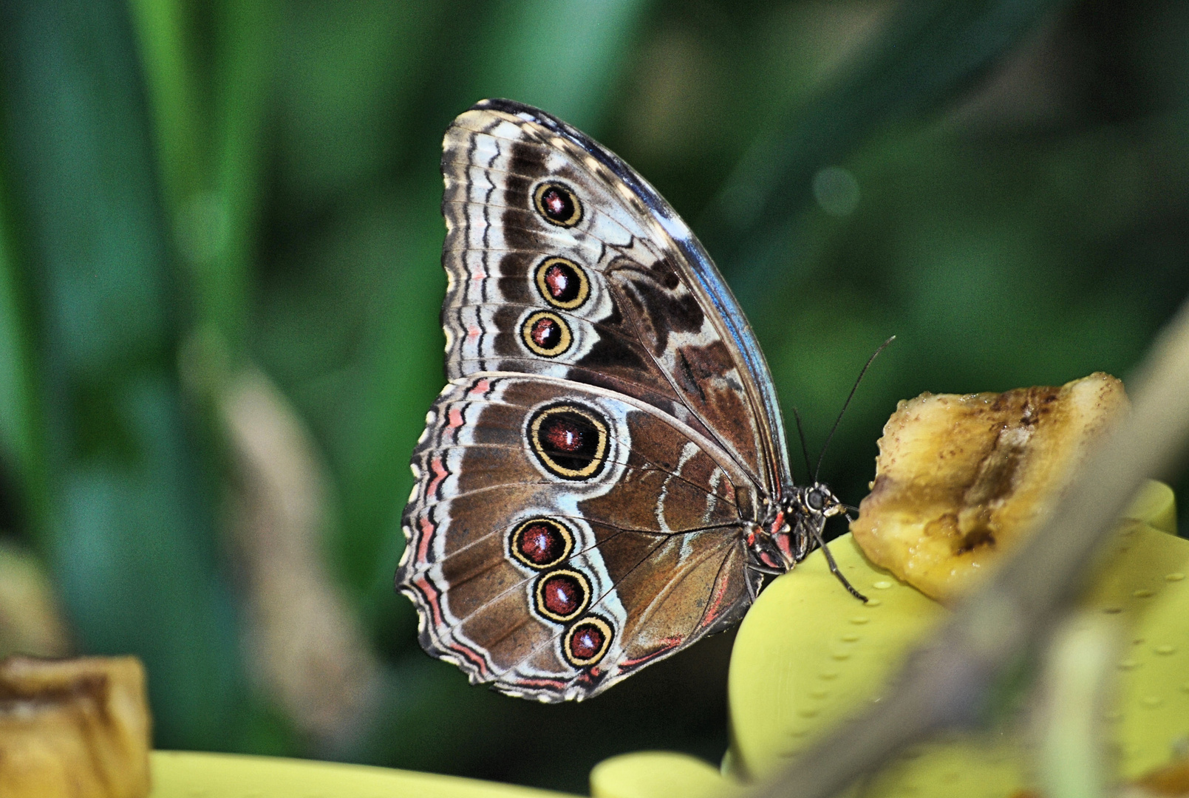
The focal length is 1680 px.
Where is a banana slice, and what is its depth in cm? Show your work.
Pixel: (976, 475)
Endpoints: (867, 556), (1112, 377)
Size in pixels = sqrt((1112 - 867)**2 + (556 - 377)**2) = 303 px
True size ~ 3.1 cm
Distance = focal length * true size / size in pixels = 1680 * 3.1 / 303 = 17.2 cm
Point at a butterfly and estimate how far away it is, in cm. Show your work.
Pixel: (587, 423)
Endpoints: (548, 114), (615, 680)
Size in pixels = sqrt((615 - 548)**2 + (680 - 114)**2) = 570 px
True size ~ 7.5 cm
Distance = focal length * true size / size in pixels = 1680 * 7.5 / 570 = 22.1 cm
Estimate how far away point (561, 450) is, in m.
0.225
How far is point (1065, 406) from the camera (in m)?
0.170
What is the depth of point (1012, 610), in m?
0.107
